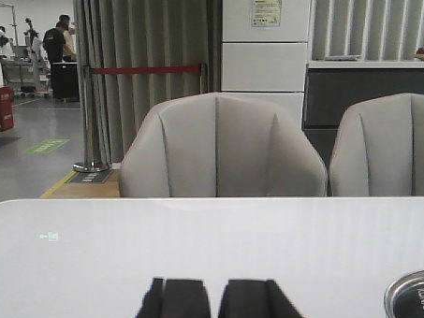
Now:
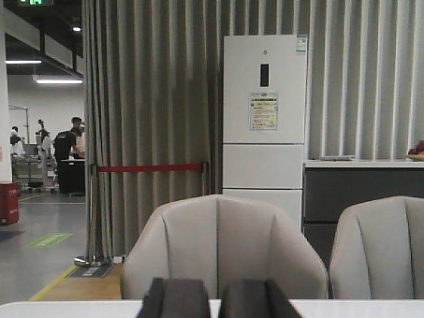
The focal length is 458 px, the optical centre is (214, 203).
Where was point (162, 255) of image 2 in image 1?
[160, 155]
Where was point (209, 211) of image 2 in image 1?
[207, 110]
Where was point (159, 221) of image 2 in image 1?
[156, 120]
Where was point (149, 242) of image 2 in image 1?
[146, 142]
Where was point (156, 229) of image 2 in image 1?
[153, 128]
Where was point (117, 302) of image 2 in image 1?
[117, 200]
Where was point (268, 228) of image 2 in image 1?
[268, 127]
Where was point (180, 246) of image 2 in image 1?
[178, 146]
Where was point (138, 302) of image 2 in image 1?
[137, 199]
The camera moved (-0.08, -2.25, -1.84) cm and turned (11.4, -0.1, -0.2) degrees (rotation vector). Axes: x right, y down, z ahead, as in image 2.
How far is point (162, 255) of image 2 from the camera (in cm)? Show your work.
Match in image 1: (160, 155)
Lens distortion: small
Without the rotation = (160, 155) rotated by (-11.4, 0.1, 0.2) degrees = (161, 246)
Parallax in y = 246 - 255 = -9 px, too small to triangulate
Depth by eye ≈ 110.5 cm
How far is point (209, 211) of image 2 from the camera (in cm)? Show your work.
Match in image 1: (207, 110)
Lens distortion: small
Without the rotation = (207, 110) rotated by (-11.4, 0.1, 0.2) degrees = (208, 202)
Parallax in y = 202 - 211 = -9 px, too small to triangulate
Depth by eye ≈ 119.0 cm
